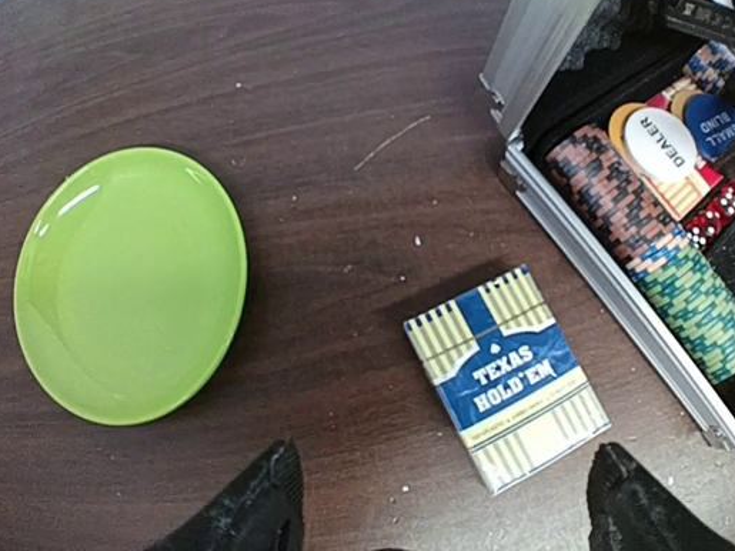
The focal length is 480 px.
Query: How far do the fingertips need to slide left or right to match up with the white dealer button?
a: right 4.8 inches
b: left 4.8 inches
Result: a
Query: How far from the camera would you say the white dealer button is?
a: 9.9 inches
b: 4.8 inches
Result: a
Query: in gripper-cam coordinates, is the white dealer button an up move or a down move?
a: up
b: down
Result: a
